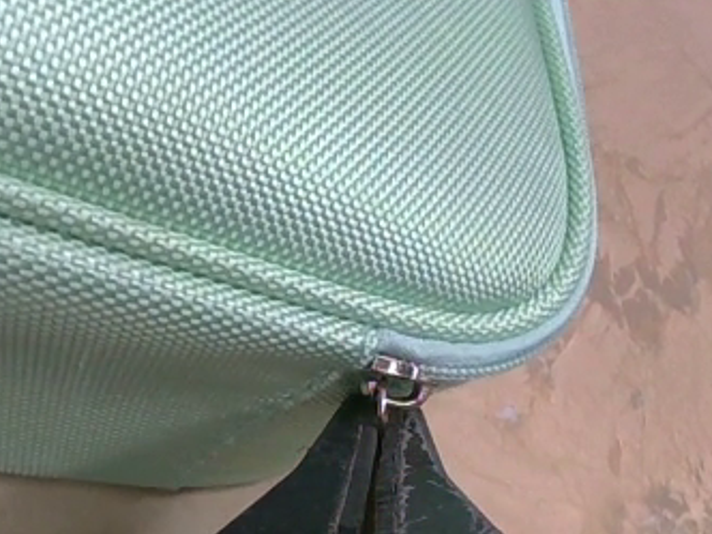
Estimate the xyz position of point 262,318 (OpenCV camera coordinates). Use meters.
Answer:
(-0.013, 0.007, 0.117)

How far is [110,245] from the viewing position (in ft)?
0.355

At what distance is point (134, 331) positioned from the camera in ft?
0.385

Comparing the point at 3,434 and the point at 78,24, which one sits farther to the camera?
the point at 3,434

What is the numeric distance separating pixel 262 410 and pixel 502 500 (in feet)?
0.395

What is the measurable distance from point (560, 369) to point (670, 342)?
0.073 meters

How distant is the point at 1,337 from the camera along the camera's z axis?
11.7 cm

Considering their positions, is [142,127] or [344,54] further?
[344,54]

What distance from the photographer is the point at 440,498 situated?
3.87 inches

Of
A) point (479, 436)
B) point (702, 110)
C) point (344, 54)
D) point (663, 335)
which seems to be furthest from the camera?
point (702, 110)

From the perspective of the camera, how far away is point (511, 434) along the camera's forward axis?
256mm

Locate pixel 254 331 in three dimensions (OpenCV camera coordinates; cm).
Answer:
(-1.4, 0.9, 11.9)

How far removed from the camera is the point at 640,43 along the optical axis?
1.428 ft

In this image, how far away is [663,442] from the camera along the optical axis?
0.298m

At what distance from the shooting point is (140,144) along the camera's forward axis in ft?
0.355

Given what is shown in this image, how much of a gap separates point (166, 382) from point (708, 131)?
0.386 meters

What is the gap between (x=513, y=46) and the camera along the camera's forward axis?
0.165 metres

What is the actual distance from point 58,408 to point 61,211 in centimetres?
5.1

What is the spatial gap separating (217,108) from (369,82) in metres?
0.030

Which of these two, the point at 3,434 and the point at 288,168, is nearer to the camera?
the point at 288,168

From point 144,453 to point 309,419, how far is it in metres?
0.038

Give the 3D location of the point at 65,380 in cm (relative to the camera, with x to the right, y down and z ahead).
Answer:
(-4.4, 1.8, 13.2)

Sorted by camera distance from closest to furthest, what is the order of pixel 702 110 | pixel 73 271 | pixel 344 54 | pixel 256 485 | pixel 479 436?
pixel 73 271
pixel 344 54
pixel 256 485
pixel 479 436
pixel 702 110
